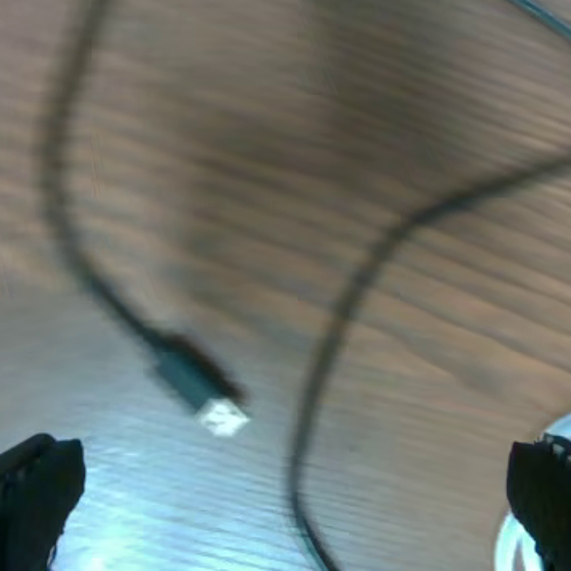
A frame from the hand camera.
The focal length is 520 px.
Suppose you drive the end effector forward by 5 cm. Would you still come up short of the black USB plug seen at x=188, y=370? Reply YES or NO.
YES
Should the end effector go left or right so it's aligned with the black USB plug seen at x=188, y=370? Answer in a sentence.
Horizontally, the black USB plug seen at x=188, y=370 is offset from the gripper to the left.
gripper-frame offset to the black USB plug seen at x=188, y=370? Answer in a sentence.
Measured from the fingertips in the gripper frame, the black USB plug seen at x=188, y=370 lies 4.2 cm to the left, 4.5 cm down and 9.2 cm forward.
